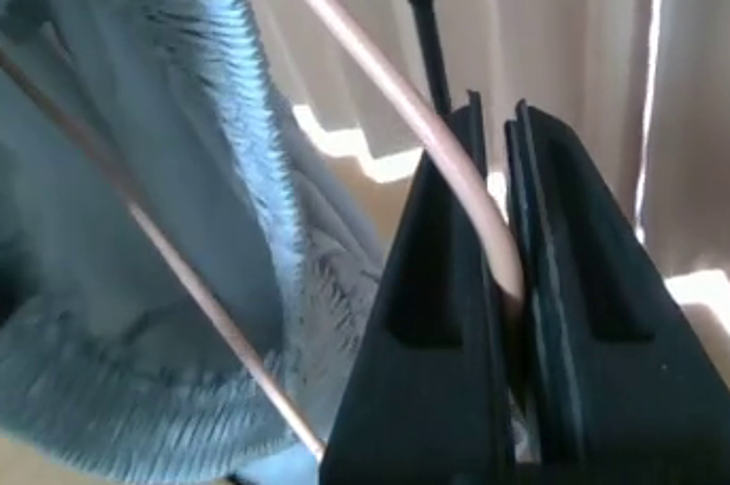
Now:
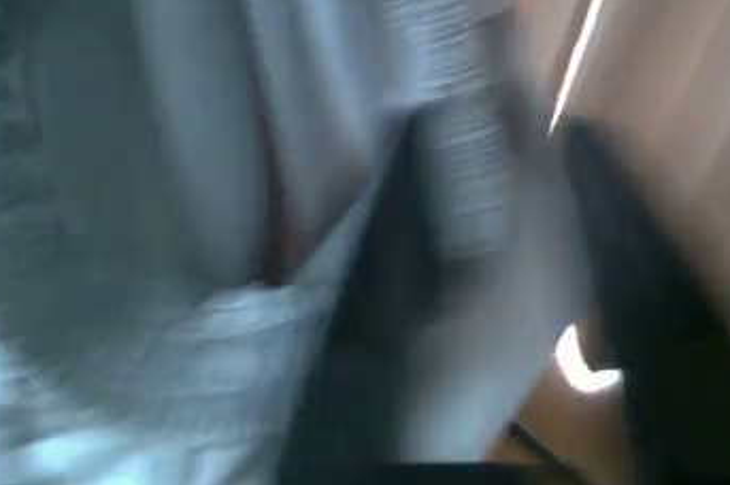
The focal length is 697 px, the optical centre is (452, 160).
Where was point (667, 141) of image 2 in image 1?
out of view
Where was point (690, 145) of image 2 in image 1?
out of view
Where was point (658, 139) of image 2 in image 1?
out of view
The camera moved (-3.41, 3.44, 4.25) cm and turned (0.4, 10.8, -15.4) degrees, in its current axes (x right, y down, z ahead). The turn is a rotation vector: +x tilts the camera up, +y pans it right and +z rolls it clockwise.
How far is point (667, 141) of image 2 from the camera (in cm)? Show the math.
Match in image 1: out of view, so can't triangulate
Depth by eye ≈ 86.7 cm
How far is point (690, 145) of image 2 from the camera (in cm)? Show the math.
Match in image 1: out of view, so can't triangulate
Depth by eye ≈ 84.7 cm
